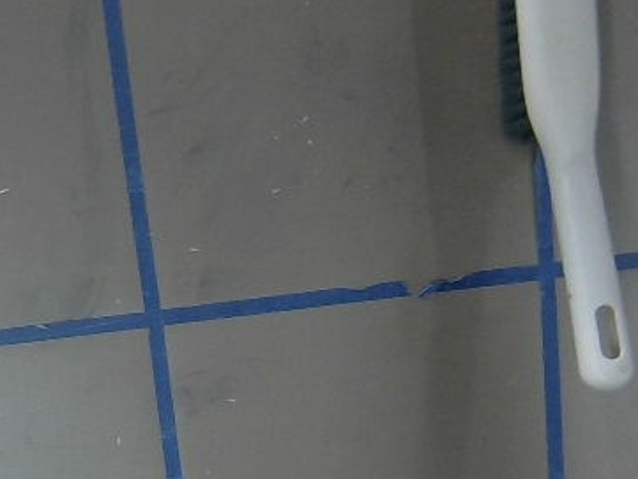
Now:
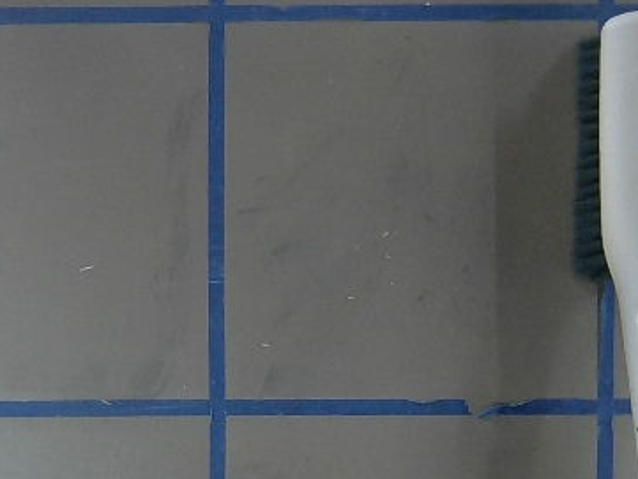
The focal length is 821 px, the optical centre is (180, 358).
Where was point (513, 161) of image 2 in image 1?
[433, 23]
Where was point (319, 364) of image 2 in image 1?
[251, 263]
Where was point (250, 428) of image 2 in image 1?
[190, 335]
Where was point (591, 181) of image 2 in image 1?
[511, 38]
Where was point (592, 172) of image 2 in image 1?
[512, 28]
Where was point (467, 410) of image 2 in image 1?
[406, 291]
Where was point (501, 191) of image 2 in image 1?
[423, 57]
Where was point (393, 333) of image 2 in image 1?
[324, 221]
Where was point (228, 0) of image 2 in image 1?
out of view
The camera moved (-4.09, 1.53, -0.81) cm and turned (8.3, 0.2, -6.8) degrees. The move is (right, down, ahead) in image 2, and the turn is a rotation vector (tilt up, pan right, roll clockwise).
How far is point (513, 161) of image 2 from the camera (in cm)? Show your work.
In image 1: (433, 23)
Lens distortion: small
With the camera's turn undone = (433, 23) rotated by (-8.3, -0.2, 6.8) degrees = (448, 185)
Disparity in x = 448 − 513 = -65 px
Pixels from centre = 448 − 180 = 268 px
Depth = (focal length × move right − pixels from centre × move ahead) ÷ disparity = (821 × (-4.09) − 268 × (-0.81)) ÷ (-65) = (-3357.89 − (-217.08)) ÷ (-65) = -3140.81 ÷ (-65) = 48.3 cm
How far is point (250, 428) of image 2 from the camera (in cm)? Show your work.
In image 1: (190, 335)
Lens distortion: small
With the camera's turn undone = (190, 335) rotated by (-8.3, -0.2, 6.8) degrees = (183, 455)
Disparity in x = 183 − 250 = -67 px
Pixels from centre = 183 − 180 = 3 px
Depth = (focal length × move right − pixels from centre × move ahead) ÷ disparity = (821 × (-4.09) − 3 × (-0.81)) ÷ (-67) = (-3357.89 − (-2.43)) ÷ (-67) = -3355.46 ÷ (-67) = 50.1 cm
